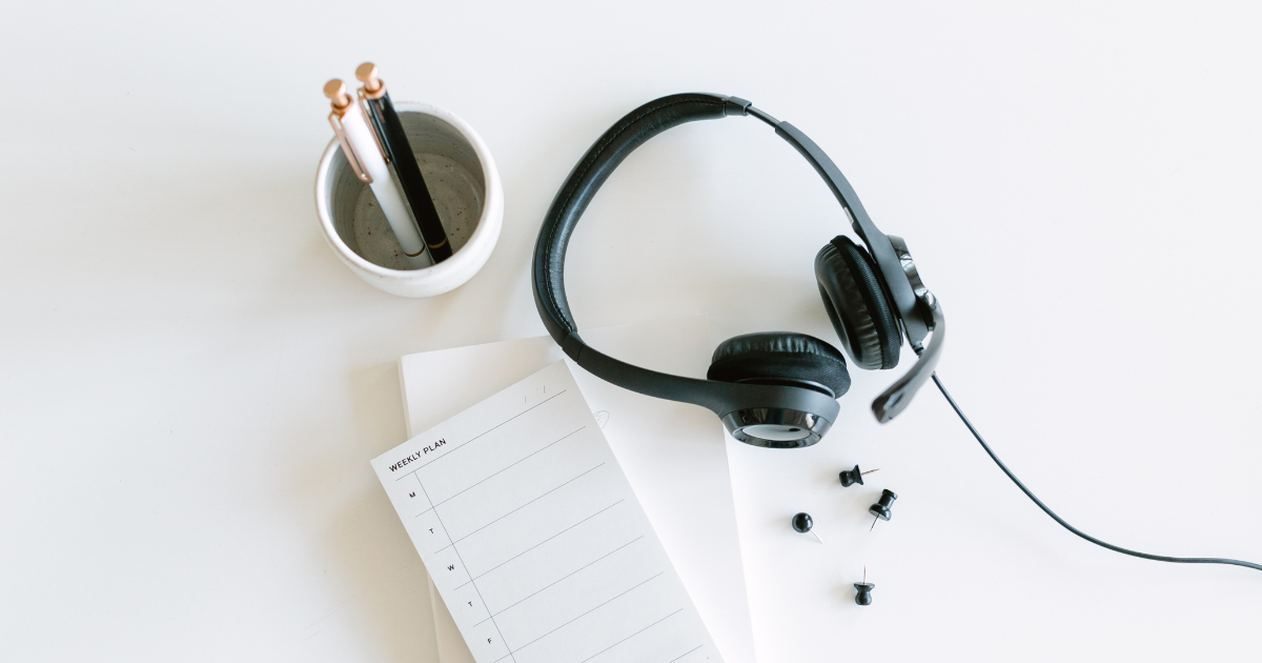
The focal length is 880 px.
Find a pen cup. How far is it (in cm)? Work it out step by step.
Position in the image: (449, 192)
Edges: (333, 250), (492, 162)
Size in pixels = √((492 - 333)² + (250 - 162)²) = 182 px
Actual size ≈ 8.7 cm
Distance = focal length · actual size / size in pixels = 880 · 8.7 / 182 = 42.1 cm
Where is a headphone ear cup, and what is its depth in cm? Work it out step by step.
Position in the image: (781, 361)
Edges: (714, 355), (848, 372)
Size in pixels = √((848 - 714)² + (372 - 355)²) = 135 px
Actual size ≈ 6.3 cm
Distance = focal length · actual size / size in pixels = 880 · 6.3 / 135 = 41.1 cm
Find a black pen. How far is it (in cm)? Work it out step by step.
Position in the image: (403, 160)
Edges: (362, 64), (443, 259)
Size in pixels = √((443 - 362)² + (259 - 64)²) = 211 px
Actual size ≈ 9.0 cm
Distance = focal length · actual size / size in pixels = 880 · 9.0 / 211 = 37.5 cm
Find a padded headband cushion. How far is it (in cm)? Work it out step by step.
Position in the image: (592, 183)
Edges: (536, 304), (677, 95)
Size in pixels = √((677 - 536)² + (304 - 95)²) = 252 px
Actual size ≈ 12.9 cm
Distance = focal length · actual size / size in pixels = 880 · 12.9 / 252 = 45.0 cm
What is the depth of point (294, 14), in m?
0.48
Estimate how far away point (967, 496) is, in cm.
46.5
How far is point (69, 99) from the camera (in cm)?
47.3
